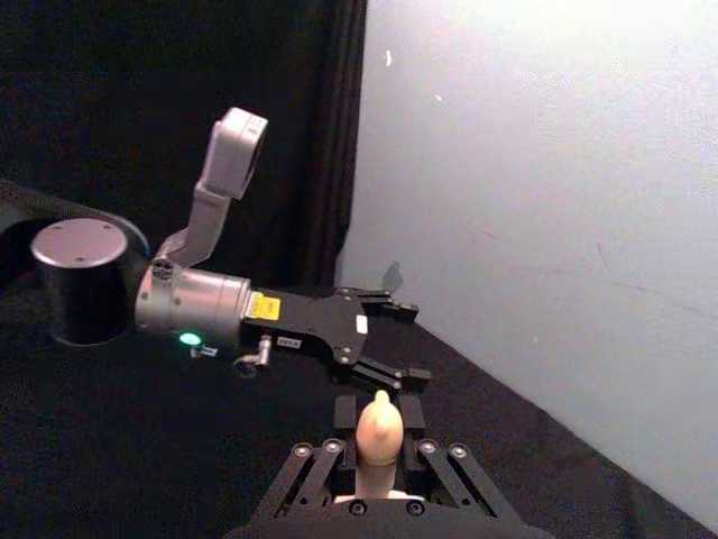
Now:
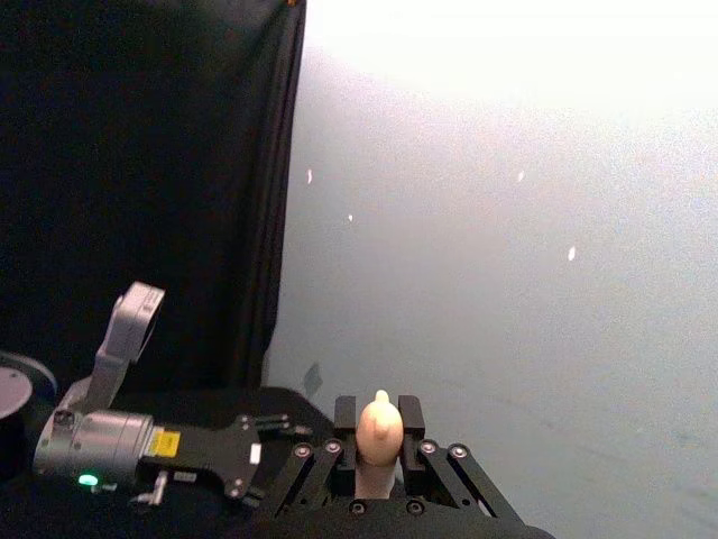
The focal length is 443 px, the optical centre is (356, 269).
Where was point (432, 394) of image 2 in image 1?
[536, 286]
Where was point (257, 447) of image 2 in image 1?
[363, 318]
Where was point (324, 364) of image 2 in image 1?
[406, 262]
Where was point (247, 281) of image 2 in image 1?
[320, 179]
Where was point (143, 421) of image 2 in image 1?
[241, 284]
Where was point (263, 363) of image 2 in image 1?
[335, 265]
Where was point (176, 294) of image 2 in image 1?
[249, 192]
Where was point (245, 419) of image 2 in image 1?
[346, 291]
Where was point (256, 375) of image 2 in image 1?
[329, 276]
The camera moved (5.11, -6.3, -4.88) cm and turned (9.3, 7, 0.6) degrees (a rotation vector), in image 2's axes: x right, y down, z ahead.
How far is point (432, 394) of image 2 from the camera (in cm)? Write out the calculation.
Same point in image 1: (536, 286)
Lens distortion: small
Corrected for the turn = (536, 286) rotated by (-9.3, -7, -0.6) degrees = (479, 355)
Shift in x = 479 - 432 = 47 px
Pixels from centre = 479 - 356 = 123 px
Depth = (focal length × move right - pixels from centre × move ahead) / shift = (443 × 5.11 - 123 × (-4.88)) / 47 = (2263.73 - (-600.24)) / 47 = 2863.97 / 47 = 60.9 cm
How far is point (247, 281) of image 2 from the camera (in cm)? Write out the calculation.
Same point in image 1: (320, 179)
Lens distortion: small
Corrected for the turn = (320, 179) rotated by (-9.3, -7, -0.6) degrees = (265, 252)
Shift in y = 252 - 281 = -29 px
Pixels from centre = 252 - 269 = -17 px
Depth = (focal length × move down - pixels from centre × move ahead) / shift = (443 × (-6.3) - (-17) × (-4.88)) / (-29) = (-2790.9 - 82.96) / (-29) = -2873.86 / (-29) = 99.1 cm
